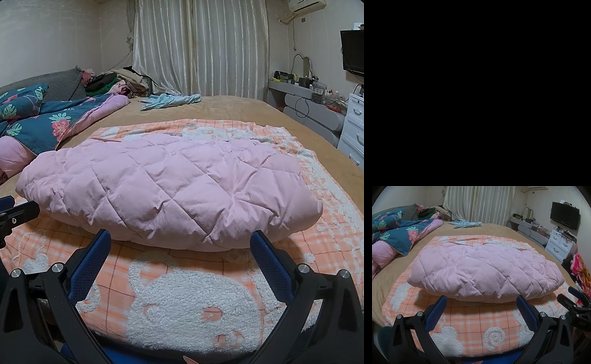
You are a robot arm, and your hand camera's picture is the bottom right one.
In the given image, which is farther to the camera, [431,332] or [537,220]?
[537,220]

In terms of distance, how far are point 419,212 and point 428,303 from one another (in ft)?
7.287

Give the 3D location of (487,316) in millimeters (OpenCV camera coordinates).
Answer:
(17, 127, 238)

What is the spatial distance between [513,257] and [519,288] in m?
0.133

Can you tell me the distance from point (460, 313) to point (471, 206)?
2834 mm

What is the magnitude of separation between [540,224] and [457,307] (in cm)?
262.4

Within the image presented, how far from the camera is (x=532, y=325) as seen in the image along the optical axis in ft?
0.206

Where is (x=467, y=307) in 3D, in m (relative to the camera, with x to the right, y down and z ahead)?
(-0.043, 0.102, 0.252)

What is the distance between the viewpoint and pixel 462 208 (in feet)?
6.543

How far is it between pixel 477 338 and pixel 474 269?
19.5cm

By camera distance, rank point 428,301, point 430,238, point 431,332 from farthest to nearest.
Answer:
point 430,238 > point 428,301 > point 431,332

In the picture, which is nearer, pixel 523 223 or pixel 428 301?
pixel 428 301

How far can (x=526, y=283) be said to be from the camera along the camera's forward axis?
0.235 m

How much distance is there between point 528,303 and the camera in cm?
8.7

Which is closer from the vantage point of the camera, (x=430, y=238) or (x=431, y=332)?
(x=431, y=332)

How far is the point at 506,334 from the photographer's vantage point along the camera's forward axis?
0.669 ft

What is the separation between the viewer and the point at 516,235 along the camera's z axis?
1038 millimetres

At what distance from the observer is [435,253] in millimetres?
242

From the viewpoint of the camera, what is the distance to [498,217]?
2.347 meters

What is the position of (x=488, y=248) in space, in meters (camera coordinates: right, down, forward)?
(0.030, -0.113, 0.349)

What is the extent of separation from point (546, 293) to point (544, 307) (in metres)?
0.057

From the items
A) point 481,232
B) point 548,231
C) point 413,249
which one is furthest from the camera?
point 548,231

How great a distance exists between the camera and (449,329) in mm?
195
